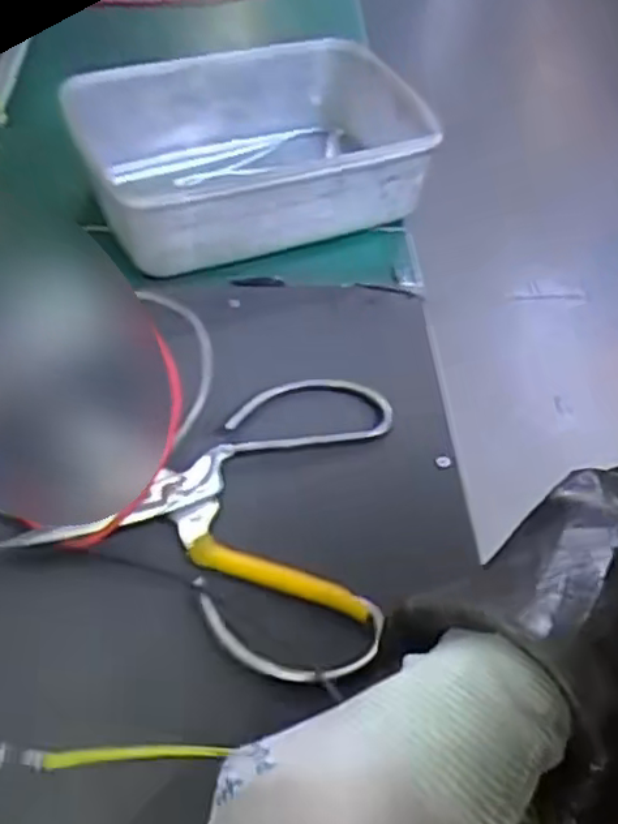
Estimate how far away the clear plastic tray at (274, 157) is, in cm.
55.8
